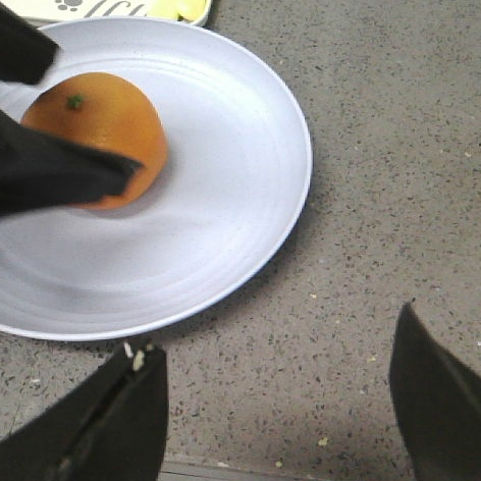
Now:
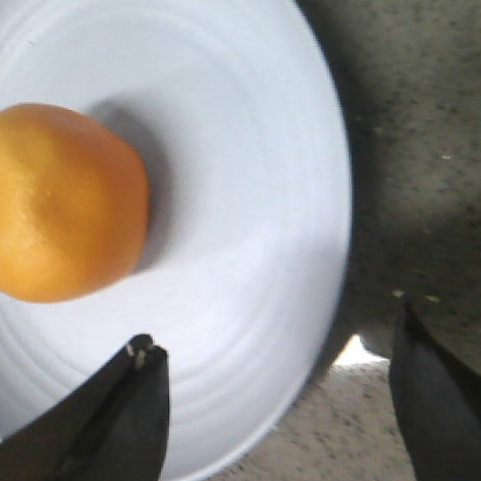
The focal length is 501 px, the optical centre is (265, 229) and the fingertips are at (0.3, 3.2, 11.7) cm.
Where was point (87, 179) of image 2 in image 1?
[151, 128]
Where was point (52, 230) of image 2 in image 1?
[117, 136]
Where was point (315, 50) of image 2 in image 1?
[307, 138]
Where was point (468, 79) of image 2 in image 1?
[365, 200]
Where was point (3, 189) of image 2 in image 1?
[100, 101]
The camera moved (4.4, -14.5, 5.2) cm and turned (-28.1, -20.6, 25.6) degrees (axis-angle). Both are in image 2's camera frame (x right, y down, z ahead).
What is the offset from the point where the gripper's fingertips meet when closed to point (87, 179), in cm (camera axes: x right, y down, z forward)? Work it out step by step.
Match in image 1: (151, 128)
Lens distortion: small
With the camera's turn undone = (151, 128) rotated by (28.1, 20.6, -25.6) degrees = (224, -130)
Disparity in y = -130 - 179 = -309 px
Pixels from centre = -130 - 229 = -359 px
Depth = (focal length · move down - pixels from centre · move ahead) / disparity = (501 · (-14.5) - (-359) · 5.2) / (-309) = (-7264.5 - (-1866.8)) / (-309) = -5397.7 / (-309) = 17.5 cm
Right of the camera = (x - centre x) · depth / focal length = (87 - 265) · 17.5 / 501 = -6.2 cm
Down from the camera = (y - centre y) · depth / focal length = (179 - 229) · 17.5 / 501 = -1.7 cm
From the fingertips = (right, down, depth) - fingertips = (-6.2, -1.7, 17.5) - (0.3, 3.2, 11.7) = (-6.5, -4.9, 5.8) cm
Between the fingers? no
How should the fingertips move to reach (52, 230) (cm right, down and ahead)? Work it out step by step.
Match in image 1: (117, 136)
Lens distortion: small
With the camera's turn undone = (117, 136) rotated by (28.1, 20.6, -25.6) degrees = (198, -97)
Disparity in y = -97 - 230 = -327 px
Pixels from centre = -97 - 229 = -326 px
Depth = (focal length · move down - pixels from centre · move ahead) / disparity = (501 · (-14.5) - (-326) · 5.2) / (-327) = (-7264.5 - (-1695.2)) / (-327) = -5569.3 / (-327) = 17.0 cm
Right of the camera = (x - centre x) · depth / focal length = (52 - 265) · 17.0 / 501 = -7.2 cm
Down from the camera = (y - centre y) · depth / focal length = (230 - 229) · 17.0 / 501 = 0.0 cm
From the fingertips = (right, down, depth) - fingertips = (-7.2, 0.0, 17.0) - (0.3, 3.2, 11.7) = (-7.5, -3.2, 5.3) cm
Between the fingers? no
